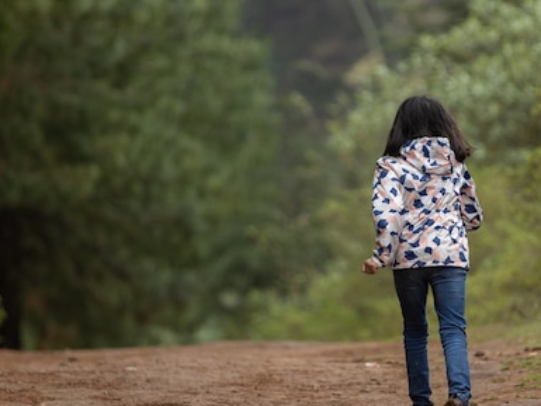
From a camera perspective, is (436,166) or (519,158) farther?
(519,158)

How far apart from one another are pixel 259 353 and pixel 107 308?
2818 cm

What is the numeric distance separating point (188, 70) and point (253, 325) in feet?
41.1

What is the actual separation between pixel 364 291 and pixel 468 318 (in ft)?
49.8

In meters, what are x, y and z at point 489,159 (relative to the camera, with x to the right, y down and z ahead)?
(3.34, -0.66, 44.80)

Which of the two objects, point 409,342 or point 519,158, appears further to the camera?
point 519,158

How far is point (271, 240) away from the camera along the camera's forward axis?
261ft

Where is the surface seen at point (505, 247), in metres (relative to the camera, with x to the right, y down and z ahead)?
(3.36, 0.64, 42.08)

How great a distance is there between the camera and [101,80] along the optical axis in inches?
1792

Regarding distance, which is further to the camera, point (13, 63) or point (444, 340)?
point (13, 63)

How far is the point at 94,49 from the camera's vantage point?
148ft

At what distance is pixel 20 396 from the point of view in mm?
19492

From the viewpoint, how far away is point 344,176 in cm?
6681

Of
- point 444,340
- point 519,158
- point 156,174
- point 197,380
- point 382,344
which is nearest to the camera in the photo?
point 444,340

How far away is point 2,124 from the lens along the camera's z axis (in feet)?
139

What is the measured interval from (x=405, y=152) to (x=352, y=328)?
1421 inches

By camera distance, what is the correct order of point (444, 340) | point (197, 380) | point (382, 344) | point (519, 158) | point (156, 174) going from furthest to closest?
1. point (156, 174)
2. point (519, 158)
3. point (382, 344)
4. point (197, 380)
5. point (444, 340)

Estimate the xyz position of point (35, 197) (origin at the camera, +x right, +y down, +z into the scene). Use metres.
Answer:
(-3.53, -0.08, 44.27)

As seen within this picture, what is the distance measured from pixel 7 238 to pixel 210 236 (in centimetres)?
1509

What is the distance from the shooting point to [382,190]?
15935 mm

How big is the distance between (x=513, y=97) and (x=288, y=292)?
33966mm

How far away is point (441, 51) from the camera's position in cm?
5158

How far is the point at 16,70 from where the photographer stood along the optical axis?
42052mm
